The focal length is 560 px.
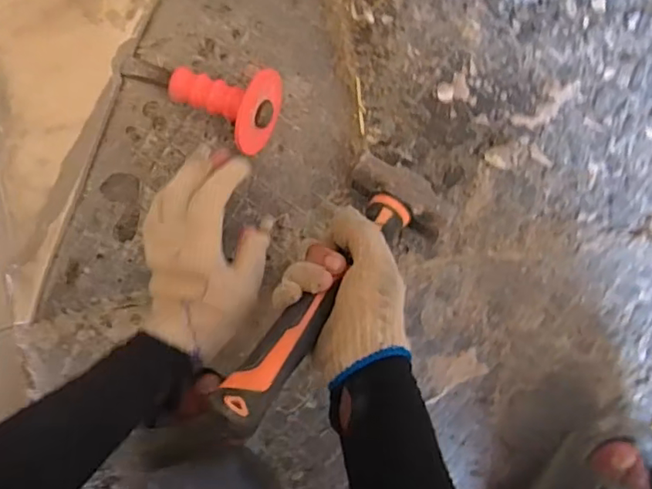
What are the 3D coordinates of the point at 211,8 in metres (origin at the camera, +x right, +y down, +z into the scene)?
(-0.113, -0.233, 0.551)

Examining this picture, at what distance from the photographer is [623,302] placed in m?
0.563

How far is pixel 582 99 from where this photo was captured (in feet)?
1.804

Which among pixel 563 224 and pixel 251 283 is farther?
pixel 563 224

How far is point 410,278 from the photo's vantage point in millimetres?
570

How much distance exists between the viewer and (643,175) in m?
0.554

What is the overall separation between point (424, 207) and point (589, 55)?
0.221 meters

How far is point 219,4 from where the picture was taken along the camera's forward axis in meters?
0.551

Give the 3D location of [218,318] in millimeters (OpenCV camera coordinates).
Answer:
(-87, 60, 455)

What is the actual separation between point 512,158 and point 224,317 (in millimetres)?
316

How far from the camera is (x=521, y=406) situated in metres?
0.570

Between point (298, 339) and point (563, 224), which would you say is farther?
point (563, 224)

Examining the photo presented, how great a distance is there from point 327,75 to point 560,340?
346 millimetres

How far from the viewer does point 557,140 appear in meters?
0.552

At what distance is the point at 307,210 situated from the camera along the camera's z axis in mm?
562

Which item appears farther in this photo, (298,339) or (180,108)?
(180,108)

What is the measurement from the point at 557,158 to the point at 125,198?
0.430 m

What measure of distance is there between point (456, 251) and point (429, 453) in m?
0.217

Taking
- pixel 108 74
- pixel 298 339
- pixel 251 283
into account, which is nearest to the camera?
pixel 298 339

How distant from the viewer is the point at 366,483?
40.7cm

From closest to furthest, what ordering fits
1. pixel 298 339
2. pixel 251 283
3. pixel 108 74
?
pixel 298 339
pixel 251 283
pixel 108 74

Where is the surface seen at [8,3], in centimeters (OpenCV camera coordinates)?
(-31.3, -23.8, 54.4)

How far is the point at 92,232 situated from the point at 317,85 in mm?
272
